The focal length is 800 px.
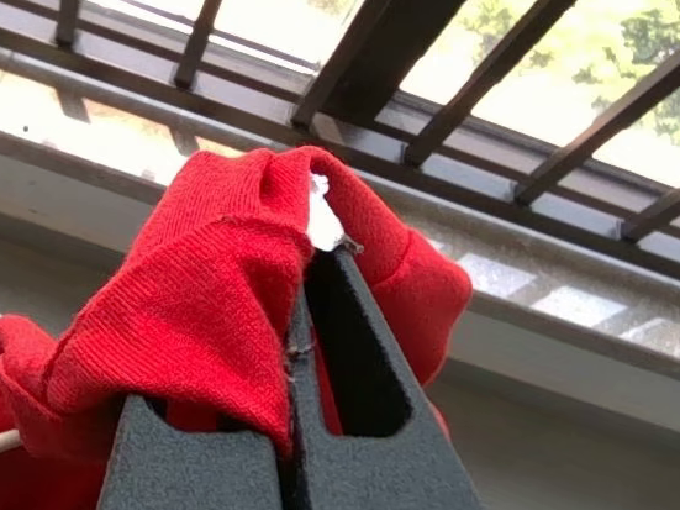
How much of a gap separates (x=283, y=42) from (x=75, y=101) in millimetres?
240

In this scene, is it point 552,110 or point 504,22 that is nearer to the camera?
point 504,22

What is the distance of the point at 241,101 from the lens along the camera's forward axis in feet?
2.770

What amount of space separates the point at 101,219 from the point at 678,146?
65.1cm

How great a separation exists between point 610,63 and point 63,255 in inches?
26.87

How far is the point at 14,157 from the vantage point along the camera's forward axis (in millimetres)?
807

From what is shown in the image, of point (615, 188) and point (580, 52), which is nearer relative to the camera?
point (580, 52)

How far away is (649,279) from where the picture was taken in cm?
103.2

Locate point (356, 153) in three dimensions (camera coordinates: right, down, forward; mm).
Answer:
(14, -110, 879)

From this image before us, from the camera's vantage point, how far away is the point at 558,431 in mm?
1246

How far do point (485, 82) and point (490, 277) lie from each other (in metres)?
0.255

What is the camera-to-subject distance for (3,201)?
94.0 centimetres

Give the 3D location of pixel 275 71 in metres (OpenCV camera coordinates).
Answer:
(-0.073, -0.205, 0.884)

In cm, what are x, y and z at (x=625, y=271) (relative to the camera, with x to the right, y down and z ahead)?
(32.7, 1.6, 102.3)

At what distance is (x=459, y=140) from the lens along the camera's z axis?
93.1 cm

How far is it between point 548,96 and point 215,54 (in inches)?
14.06

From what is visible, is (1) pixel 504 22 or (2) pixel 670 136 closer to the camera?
(1) pixel 504 22

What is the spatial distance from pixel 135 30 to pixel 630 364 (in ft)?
2.372

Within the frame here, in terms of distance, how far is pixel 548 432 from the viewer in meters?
1.240

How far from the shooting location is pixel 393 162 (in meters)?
0.894

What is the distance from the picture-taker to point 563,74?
33.99 inches
